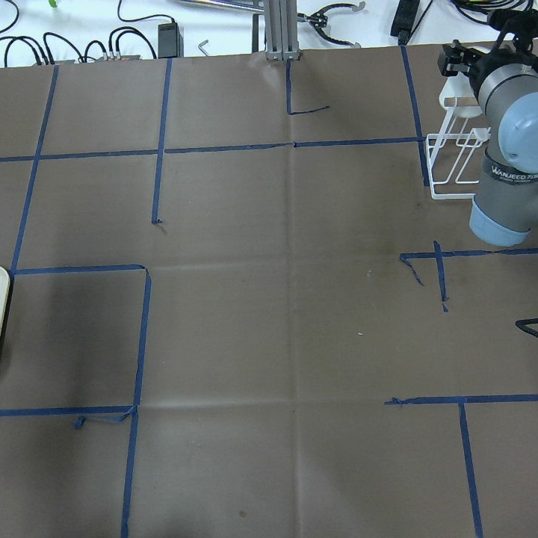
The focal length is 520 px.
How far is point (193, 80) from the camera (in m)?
1.064
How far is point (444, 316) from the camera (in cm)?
83.1
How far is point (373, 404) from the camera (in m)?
0.778
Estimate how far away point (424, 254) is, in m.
0.874
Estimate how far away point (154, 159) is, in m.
0.989
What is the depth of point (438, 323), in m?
0.827
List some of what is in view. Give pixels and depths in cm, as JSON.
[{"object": "aluminium frame post", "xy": [280, 16], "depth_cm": 97.2}, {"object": "black power adapter", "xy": [170, 41], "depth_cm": 120.0}]
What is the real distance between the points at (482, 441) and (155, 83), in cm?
88.9
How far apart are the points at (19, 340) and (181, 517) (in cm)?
39.3
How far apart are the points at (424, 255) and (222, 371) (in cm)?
38.3
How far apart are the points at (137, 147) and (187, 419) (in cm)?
52.5
